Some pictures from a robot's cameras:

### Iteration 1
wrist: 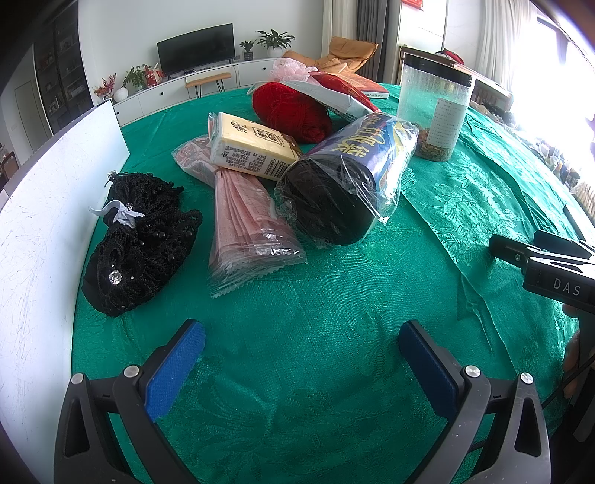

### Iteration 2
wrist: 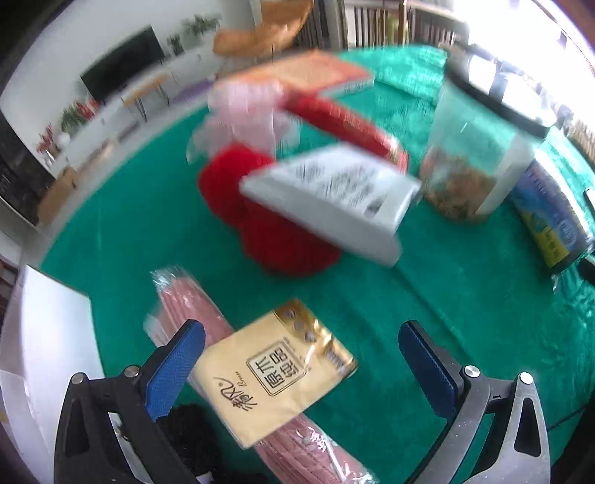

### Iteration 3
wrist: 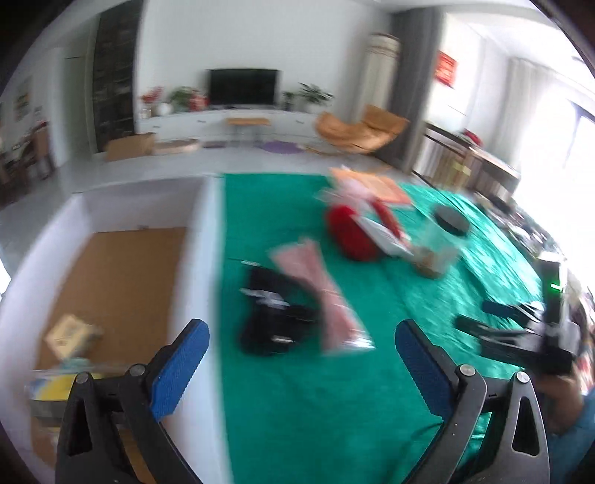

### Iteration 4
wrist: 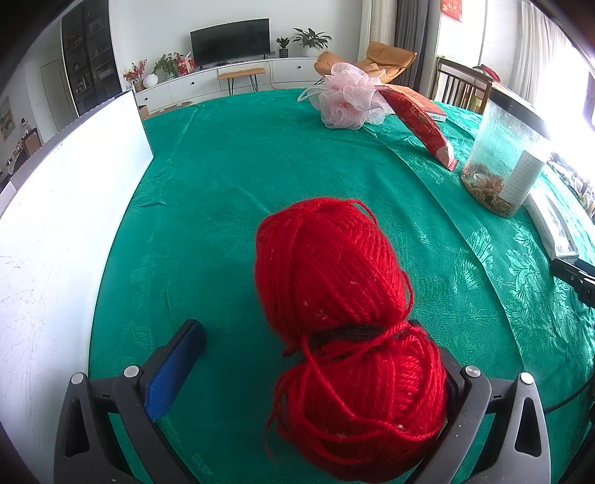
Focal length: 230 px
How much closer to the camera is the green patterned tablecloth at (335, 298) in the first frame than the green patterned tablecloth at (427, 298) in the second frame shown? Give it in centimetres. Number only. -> 3.3
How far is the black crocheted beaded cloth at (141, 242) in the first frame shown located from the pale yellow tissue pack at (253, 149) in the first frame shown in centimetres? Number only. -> 10.0
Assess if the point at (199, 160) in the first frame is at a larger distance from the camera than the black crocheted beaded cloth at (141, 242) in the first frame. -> yep
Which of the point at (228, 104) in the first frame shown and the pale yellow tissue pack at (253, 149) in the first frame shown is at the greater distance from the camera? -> point at (228, 104) in the first frame shown
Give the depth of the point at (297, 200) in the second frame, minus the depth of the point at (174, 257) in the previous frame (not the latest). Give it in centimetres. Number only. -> -18.1
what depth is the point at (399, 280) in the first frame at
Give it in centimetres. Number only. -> 13.5
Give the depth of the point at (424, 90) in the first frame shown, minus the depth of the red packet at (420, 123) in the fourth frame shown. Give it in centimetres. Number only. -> -4.9
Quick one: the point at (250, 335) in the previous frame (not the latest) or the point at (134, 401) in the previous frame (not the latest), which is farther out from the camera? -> point at (250, 335) in the previous frame (not the latest)
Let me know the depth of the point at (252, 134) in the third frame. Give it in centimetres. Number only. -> 249.5
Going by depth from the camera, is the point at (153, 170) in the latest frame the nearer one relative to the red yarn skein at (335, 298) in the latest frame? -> nope
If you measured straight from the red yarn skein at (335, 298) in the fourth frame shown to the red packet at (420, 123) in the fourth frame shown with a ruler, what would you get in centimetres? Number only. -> 26.3
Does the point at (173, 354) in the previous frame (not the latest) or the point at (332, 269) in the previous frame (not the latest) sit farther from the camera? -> point at (332, 269) in the previous frame (not the latest)
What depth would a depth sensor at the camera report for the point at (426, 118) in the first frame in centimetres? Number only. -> 19.1
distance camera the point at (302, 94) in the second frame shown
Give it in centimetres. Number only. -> 20.3
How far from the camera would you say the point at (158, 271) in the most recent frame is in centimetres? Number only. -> 14.3
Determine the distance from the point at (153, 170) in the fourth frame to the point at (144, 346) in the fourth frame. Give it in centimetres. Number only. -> 20.8
